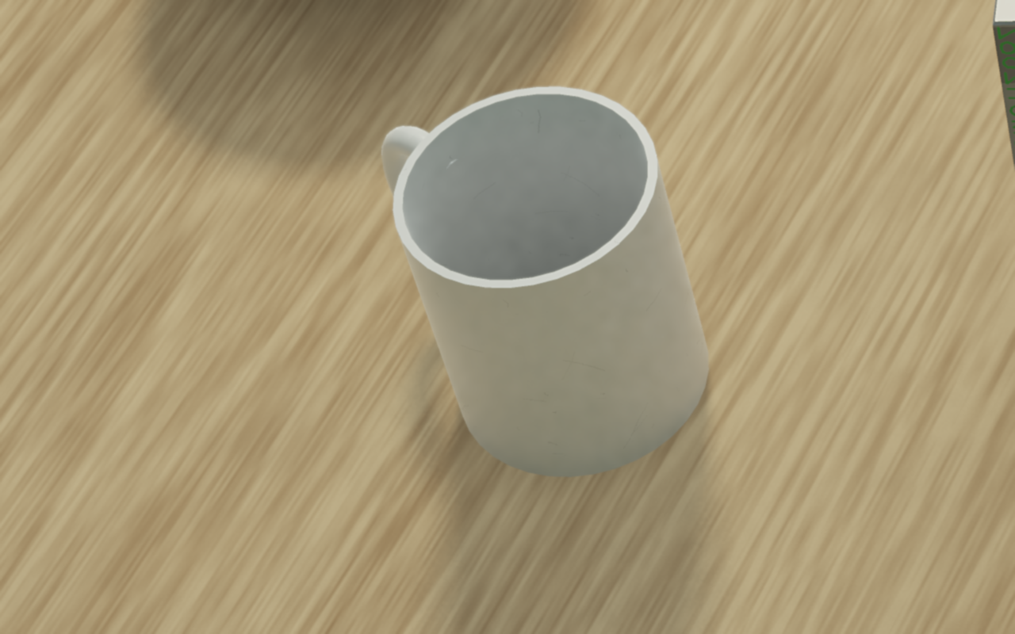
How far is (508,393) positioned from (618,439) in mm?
41

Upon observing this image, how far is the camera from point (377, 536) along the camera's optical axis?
3.750 feet

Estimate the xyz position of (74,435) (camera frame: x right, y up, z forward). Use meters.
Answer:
(-0.147, -0.040, 1.200)

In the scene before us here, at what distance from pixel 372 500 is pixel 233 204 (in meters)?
0.152

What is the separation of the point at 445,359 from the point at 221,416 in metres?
0.097

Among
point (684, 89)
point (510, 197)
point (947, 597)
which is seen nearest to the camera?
point (947, 597)

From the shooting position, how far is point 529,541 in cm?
112.9

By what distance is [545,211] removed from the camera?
1.166 meters

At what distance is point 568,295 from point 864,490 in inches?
4.64

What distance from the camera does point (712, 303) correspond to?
117.7 centimetres

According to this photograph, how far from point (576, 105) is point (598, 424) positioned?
0.333 feet

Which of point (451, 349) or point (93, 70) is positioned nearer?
point (451, 349)

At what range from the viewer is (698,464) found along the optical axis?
3.722 ft

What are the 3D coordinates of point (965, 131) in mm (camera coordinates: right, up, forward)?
(156, 63, 1204)

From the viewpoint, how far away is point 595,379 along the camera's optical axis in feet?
3.634

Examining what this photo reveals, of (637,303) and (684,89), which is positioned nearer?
(637,303)

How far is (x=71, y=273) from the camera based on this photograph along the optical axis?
1250mm

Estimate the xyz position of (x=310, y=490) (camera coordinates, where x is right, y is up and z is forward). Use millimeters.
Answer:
(-65, -57, 1162)

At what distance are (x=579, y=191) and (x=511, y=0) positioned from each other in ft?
0.516

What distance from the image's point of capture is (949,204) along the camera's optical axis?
1.184m

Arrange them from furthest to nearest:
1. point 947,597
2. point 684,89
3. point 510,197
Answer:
point 684,89 > point 510,197 > point 947,597

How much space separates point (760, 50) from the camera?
125.0cm
